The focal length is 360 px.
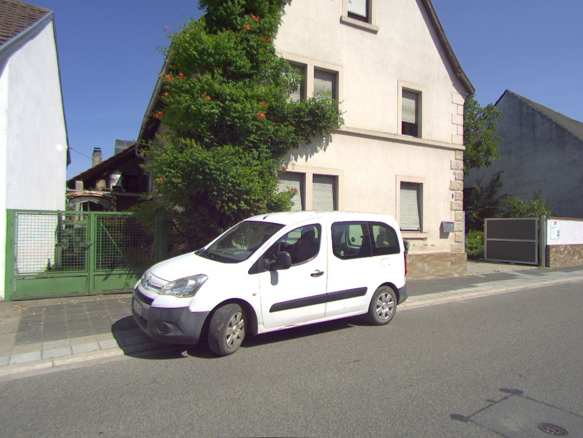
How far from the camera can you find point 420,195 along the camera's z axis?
433 inches

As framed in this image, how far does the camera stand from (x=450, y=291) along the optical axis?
858 centimetres

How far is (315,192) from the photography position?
935 centimetres

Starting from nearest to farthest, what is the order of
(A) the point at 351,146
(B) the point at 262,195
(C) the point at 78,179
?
(B) the point at 262,195, (A) the point at 351,146, (C) the point at 78,179

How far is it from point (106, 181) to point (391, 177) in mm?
13567

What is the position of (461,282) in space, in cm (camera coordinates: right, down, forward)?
(457, 164, 989)

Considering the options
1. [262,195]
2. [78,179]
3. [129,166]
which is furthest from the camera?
[129,166]

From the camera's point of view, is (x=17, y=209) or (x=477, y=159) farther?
(x=477, y=159)

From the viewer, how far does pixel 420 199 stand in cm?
1100

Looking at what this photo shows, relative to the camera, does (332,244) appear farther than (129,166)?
No

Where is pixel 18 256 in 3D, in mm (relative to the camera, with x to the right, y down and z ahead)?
(-5698, 746, 7205)

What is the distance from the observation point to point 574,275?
12.3 metres

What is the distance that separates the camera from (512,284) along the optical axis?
993 centimetres

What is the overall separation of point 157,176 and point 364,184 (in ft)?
18.3

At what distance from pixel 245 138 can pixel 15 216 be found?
16.3 feet

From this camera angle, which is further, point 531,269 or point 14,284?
point 531,269

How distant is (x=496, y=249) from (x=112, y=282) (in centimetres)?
1536

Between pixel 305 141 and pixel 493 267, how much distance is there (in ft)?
28.2

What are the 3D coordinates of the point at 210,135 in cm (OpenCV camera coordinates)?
(-172, -170, 755)

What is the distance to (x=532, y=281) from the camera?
10588mm

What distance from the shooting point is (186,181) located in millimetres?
6824

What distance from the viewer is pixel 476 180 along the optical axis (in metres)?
23.9

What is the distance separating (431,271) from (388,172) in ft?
10.5
